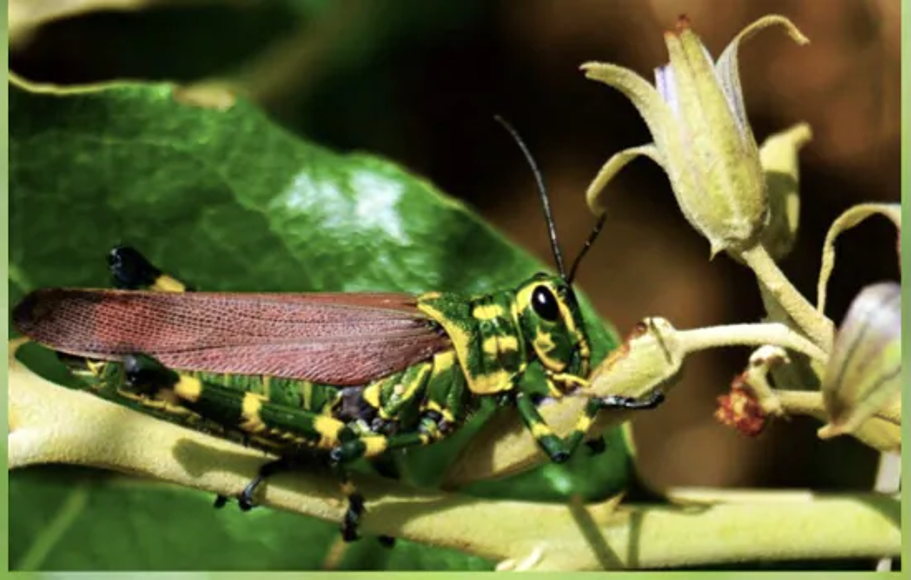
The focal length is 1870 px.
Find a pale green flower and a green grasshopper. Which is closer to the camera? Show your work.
Pale green flower: pixel (698, 136), depth ~ 11.2 cm
Green grasshopper: pixel (327, 358), depth ~ 13.2 cm
Depths: 11.2 < 13.2
Answer: pale green flower
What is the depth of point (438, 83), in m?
0.177
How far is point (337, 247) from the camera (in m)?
0.137
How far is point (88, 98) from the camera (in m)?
0.134
